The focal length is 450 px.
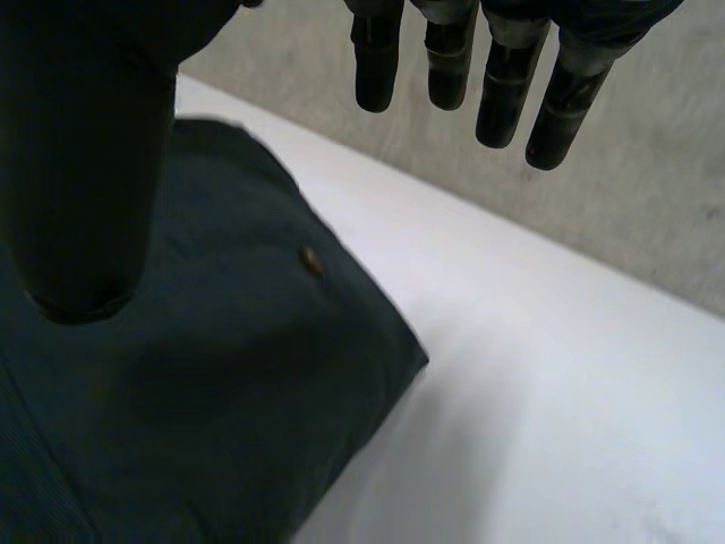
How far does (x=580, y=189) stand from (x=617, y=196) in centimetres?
4.2

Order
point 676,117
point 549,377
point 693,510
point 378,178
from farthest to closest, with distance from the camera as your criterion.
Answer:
point 378,178
point 676,117
point 549,377
point 693,510

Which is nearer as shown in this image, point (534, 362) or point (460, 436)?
point (460, 436)

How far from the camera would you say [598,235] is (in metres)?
0.559

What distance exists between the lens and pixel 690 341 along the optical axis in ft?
1.437

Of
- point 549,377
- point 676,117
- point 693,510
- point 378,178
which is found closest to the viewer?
point 693,510

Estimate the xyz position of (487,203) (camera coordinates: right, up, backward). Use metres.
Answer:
(0.180, 0.091, -0.623)

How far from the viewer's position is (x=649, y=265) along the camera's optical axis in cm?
53.9

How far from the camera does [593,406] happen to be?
0.307 metres

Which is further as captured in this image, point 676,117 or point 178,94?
point 178,94

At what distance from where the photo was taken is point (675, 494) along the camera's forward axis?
0.842 feet

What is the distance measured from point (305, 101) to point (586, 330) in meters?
0.551

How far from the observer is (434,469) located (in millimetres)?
232

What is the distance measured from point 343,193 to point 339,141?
8.68 inches

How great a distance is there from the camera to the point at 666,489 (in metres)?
0.259

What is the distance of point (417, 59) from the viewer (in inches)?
24.12

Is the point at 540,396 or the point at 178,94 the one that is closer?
the point at 540,396

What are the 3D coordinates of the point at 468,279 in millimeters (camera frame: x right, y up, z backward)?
(105, -11, -425)

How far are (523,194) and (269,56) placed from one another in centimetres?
47.3

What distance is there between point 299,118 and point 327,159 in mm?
158

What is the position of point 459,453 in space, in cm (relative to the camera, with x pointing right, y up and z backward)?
(5.5, -10.2, -24.4)

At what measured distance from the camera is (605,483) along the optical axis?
25.1 cm

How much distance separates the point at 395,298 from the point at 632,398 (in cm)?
19.0
